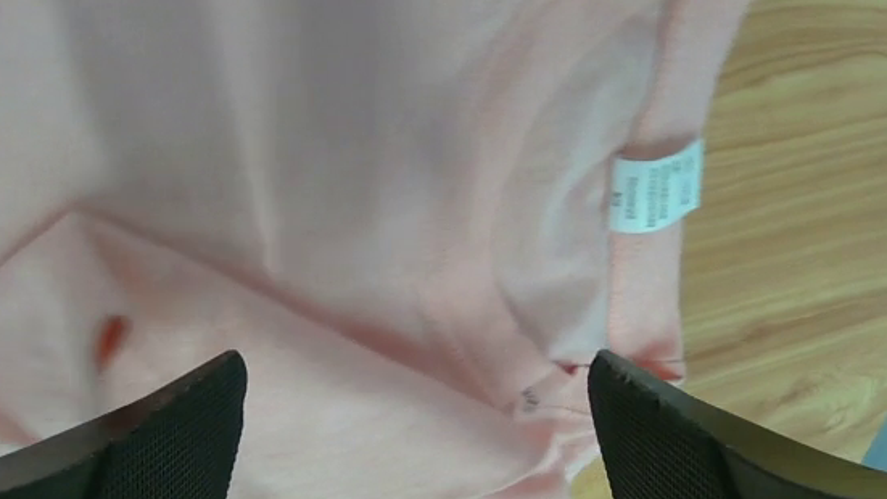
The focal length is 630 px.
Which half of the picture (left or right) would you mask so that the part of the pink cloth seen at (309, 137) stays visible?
right
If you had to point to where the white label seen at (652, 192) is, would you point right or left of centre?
right
